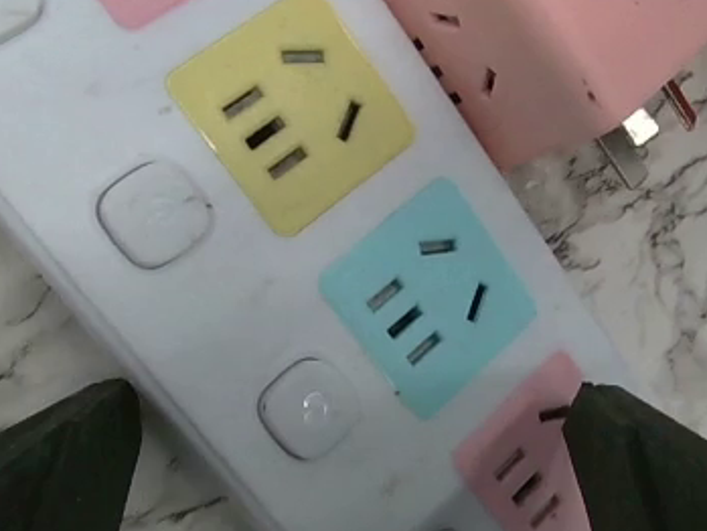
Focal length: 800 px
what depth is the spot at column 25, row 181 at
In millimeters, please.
124 mm, roughly.
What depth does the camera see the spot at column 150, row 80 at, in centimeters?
The camera is 13.1 cm from the spot at column 150, row 80.
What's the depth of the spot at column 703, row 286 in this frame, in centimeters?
Roughly 21.2 cm from the viewpoint.
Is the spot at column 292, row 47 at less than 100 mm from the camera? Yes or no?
no
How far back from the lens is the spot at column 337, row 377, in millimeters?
139 mm.
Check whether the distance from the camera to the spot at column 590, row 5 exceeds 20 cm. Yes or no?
no
